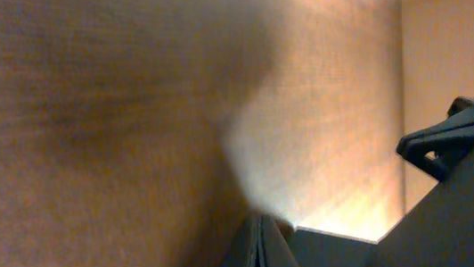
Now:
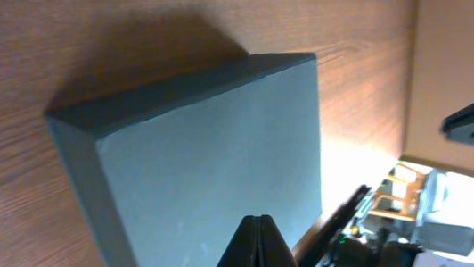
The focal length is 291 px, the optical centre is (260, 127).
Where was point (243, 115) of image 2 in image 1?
out of view
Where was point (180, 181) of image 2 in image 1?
out of view
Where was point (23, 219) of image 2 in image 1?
out of view
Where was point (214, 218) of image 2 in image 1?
out of view
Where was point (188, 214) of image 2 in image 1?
out of view
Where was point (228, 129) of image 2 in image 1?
out of view
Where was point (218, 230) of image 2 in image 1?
out of view
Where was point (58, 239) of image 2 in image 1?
out of view
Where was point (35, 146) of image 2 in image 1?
out of view
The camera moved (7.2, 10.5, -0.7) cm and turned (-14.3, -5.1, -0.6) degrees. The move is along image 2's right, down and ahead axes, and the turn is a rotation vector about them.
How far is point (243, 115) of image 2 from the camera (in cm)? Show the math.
In image 1: out of view, so can't triangulate
Depth ≈ 20.2 cm
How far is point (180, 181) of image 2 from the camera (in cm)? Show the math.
In image 1: out of view, so can't triangulate
Depth ≈ 16.9 cm
